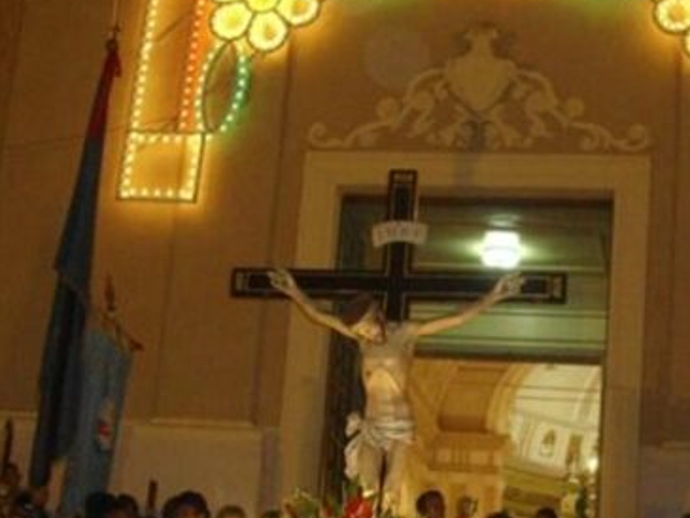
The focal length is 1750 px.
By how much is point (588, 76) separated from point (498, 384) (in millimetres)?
10077

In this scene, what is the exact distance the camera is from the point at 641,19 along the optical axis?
16127 millimetres

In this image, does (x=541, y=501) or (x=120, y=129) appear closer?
(x=120, y=129)

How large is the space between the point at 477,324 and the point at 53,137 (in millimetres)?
6827

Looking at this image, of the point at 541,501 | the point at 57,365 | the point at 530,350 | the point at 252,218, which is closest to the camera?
the point at 57,365

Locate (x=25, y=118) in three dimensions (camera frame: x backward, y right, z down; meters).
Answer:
(-16.85, -3.05, -1.34)

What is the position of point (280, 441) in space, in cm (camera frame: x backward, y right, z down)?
(-1561, -57, 163)

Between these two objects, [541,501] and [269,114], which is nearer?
[269,114]

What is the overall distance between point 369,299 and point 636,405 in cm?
412

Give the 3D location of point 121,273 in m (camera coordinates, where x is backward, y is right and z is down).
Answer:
(-16.29, -2.06, 0.13)

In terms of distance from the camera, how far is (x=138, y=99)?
16.6 m

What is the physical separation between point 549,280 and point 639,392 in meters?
3.49

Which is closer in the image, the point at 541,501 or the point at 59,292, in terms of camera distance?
the point at 59,292

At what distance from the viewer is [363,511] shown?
367 inches

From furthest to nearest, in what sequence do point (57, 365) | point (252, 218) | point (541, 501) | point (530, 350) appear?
point (541, 501)
point (530, 350)
point (252, 218)
point (57, 365)

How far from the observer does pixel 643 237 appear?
51.3 feet

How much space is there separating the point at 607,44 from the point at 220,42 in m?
3.63

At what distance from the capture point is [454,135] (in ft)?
53.3

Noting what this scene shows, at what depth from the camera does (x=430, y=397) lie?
2525 centimetres

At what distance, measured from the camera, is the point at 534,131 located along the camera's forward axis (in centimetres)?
1611

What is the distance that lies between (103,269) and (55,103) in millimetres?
1745

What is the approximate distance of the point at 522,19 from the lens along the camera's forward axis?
16342 mm

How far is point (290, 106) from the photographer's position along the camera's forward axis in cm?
1662
